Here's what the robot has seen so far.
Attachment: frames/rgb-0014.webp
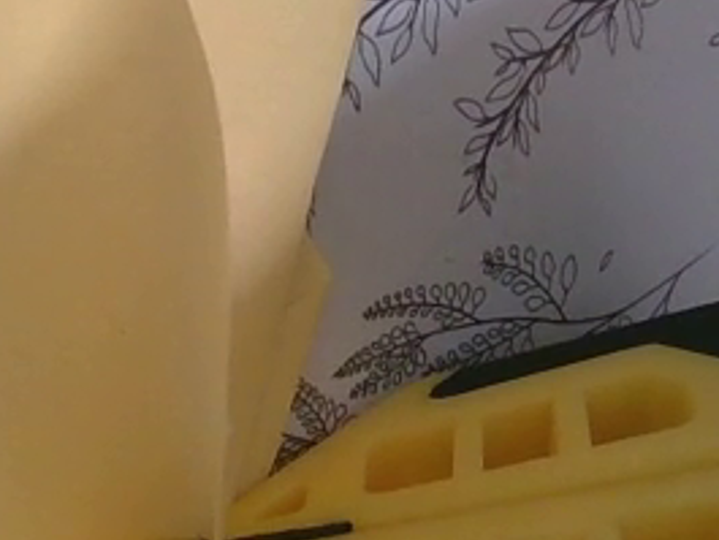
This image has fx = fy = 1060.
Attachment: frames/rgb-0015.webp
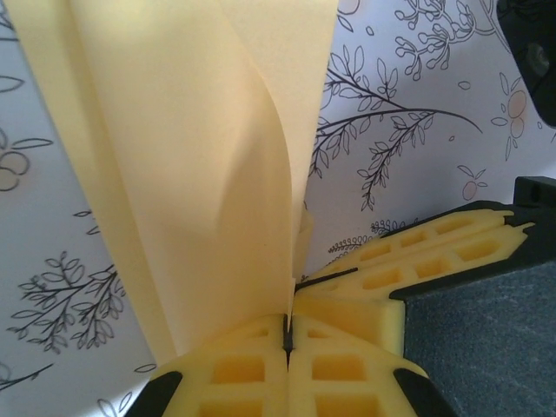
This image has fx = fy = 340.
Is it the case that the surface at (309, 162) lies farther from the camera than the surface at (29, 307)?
Yes.
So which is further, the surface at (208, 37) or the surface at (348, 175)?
The surface at (348, 175).
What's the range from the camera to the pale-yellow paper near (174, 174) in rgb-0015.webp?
Around 7.9 centimetres.
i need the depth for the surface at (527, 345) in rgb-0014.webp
Around 14.5 centimetres.
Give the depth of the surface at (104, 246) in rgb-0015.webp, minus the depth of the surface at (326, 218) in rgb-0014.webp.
-4.2 centimetres.
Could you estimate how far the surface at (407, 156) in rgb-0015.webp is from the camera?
Around 11.8 centimetres.
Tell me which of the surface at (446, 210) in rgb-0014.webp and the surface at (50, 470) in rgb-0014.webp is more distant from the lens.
The surface at (446, 210) in rgb-0014.webp.
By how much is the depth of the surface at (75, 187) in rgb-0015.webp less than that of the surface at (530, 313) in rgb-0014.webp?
6.9 centimetres.
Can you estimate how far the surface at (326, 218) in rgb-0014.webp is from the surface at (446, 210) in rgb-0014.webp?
Around 1.7 centimetres.
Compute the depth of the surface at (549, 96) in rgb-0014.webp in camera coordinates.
Around 13.7 centimetres.
